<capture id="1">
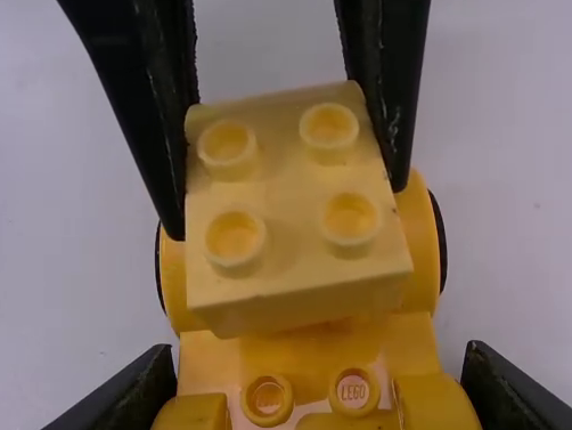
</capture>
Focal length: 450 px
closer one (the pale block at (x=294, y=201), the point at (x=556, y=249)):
The pale block at (x=294, y=201)
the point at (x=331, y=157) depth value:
75 mm
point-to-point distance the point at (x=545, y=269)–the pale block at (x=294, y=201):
78 mm
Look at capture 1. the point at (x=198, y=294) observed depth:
69 mm
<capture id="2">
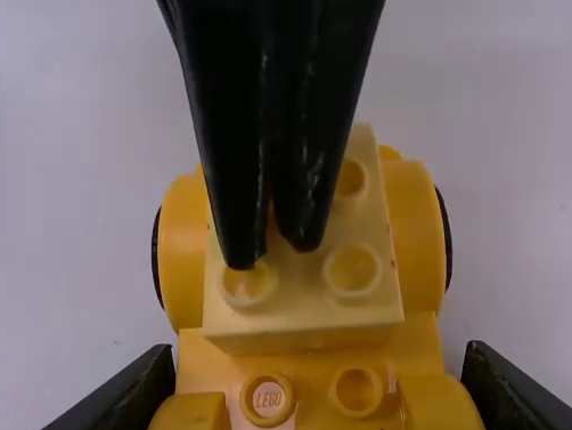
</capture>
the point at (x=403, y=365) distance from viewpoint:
84 mm
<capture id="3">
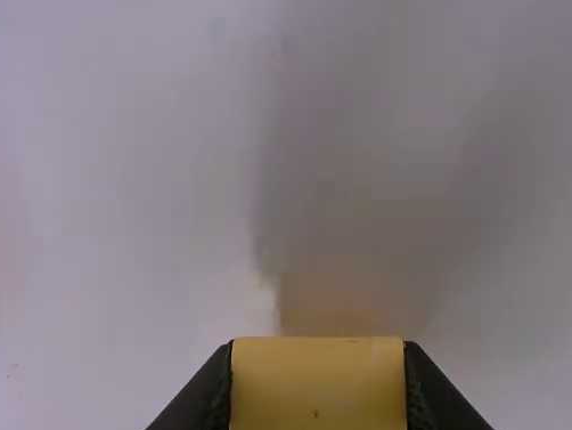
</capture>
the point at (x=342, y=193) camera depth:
92 mm
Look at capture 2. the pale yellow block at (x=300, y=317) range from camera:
74 mm
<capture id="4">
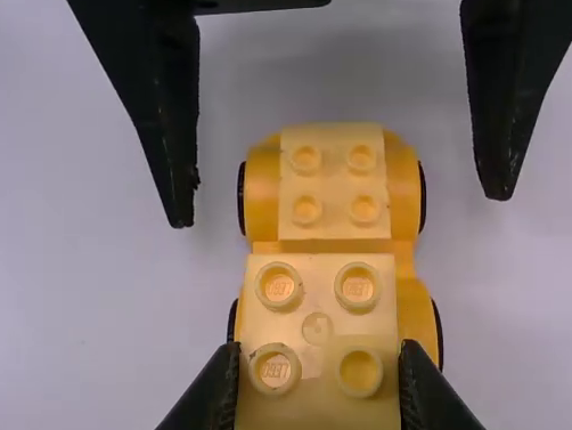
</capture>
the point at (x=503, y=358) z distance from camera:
143 mm
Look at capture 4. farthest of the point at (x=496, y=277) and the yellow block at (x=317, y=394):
The point at (x=496, y=277)
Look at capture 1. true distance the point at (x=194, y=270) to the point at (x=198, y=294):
4 mm
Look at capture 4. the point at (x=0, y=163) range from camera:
186 mm
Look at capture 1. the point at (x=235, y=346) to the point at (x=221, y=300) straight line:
24 mm
